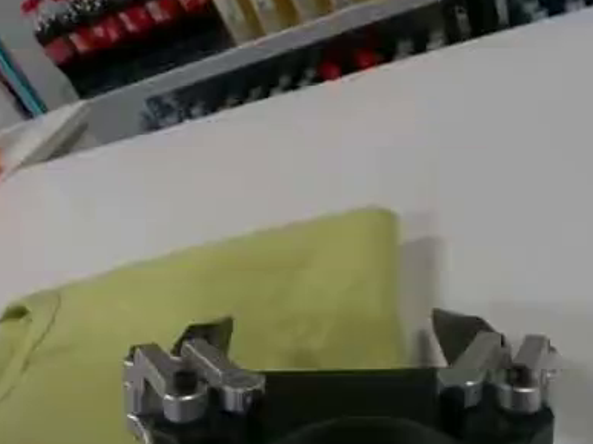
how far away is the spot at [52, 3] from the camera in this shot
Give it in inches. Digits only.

44.0

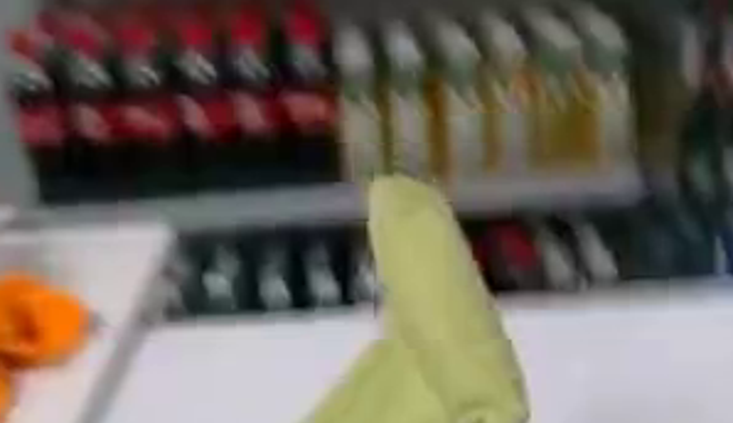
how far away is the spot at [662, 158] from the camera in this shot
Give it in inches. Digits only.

44.1

